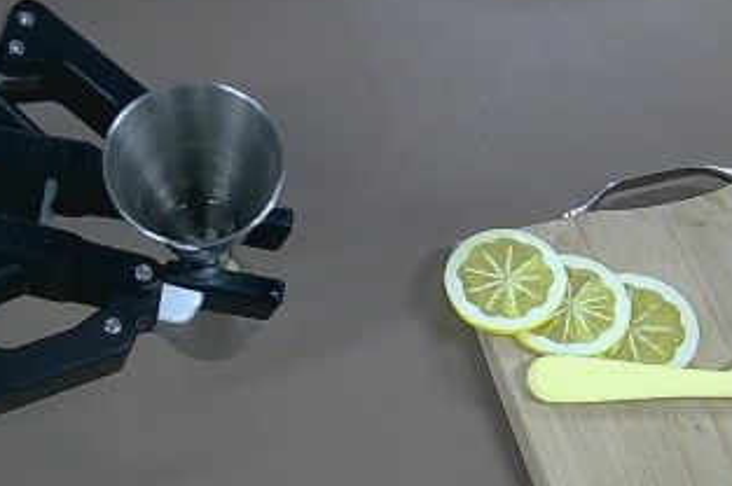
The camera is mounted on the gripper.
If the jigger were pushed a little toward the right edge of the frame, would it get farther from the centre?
no

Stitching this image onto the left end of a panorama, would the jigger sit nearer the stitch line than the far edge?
no

